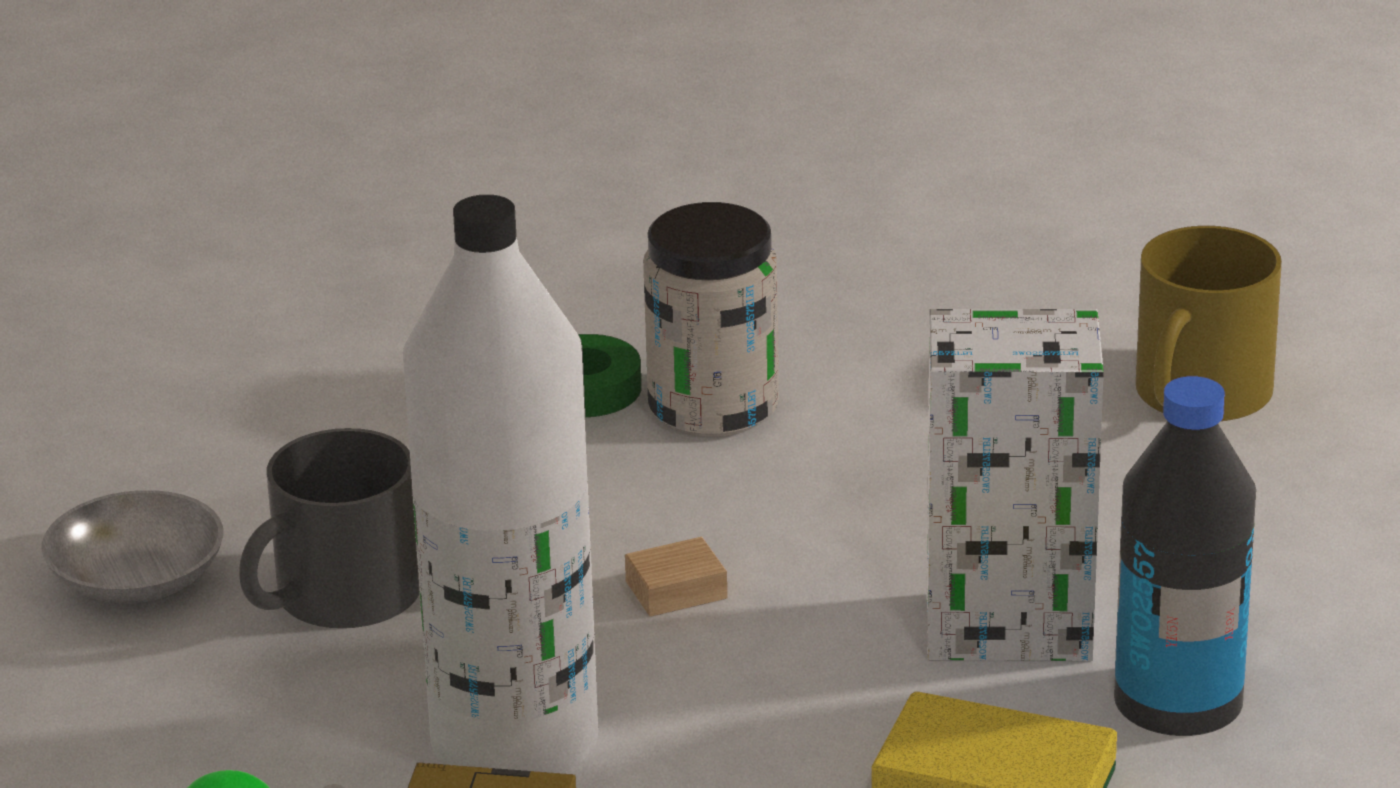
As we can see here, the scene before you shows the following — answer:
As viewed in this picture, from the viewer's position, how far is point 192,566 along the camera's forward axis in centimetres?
213.7

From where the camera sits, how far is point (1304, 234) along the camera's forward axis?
2451 mm

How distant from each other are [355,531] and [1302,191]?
0.76 m

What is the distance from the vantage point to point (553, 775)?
187.1 centimetres

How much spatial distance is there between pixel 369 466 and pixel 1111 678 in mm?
427

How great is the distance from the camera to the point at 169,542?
2.16m

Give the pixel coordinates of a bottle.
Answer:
(501, 508)

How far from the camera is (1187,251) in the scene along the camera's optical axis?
7.501 feet

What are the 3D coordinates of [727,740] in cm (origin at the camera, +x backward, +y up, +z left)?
(-199.5, -18.0, -1.4)

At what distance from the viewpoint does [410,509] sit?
6.840ft

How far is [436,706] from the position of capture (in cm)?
196.7

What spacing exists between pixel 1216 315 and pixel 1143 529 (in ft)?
1.03

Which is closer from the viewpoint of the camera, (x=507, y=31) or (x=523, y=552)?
(x=523, y=552)

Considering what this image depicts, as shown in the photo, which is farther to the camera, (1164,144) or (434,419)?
(1164,144)

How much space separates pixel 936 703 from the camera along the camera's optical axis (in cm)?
197.7

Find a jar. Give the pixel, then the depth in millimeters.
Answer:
(711, 319), 2206 millimeters

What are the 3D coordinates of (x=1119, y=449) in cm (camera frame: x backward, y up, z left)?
(-223.2, -3.2, -24.4)

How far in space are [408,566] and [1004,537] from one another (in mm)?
331

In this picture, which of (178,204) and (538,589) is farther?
(178,204)
